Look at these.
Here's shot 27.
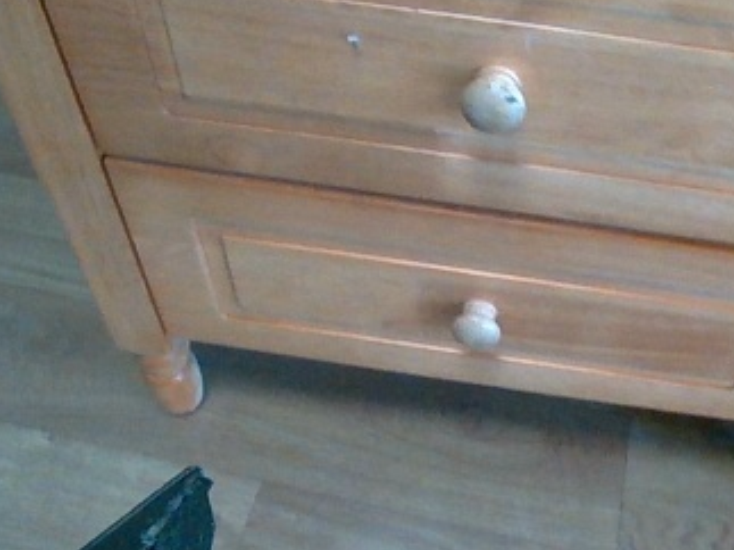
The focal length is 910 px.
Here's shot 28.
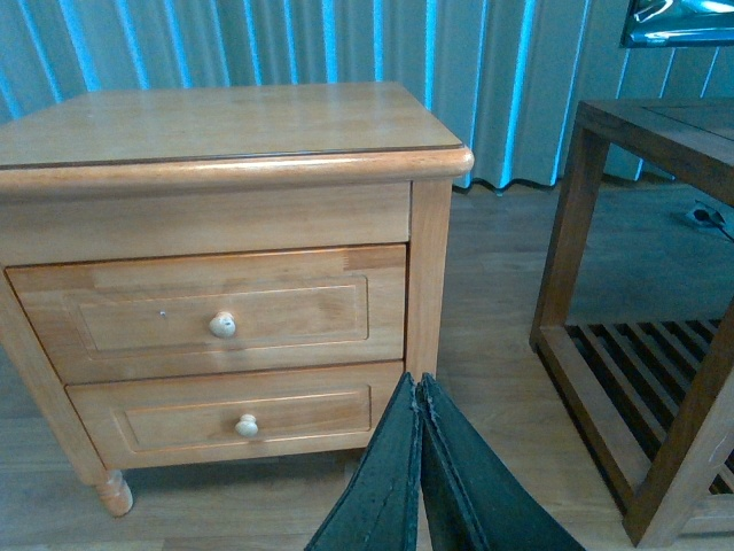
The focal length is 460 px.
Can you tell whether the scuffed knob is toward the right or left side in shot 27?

Right

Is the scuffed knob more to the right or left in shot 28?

Left

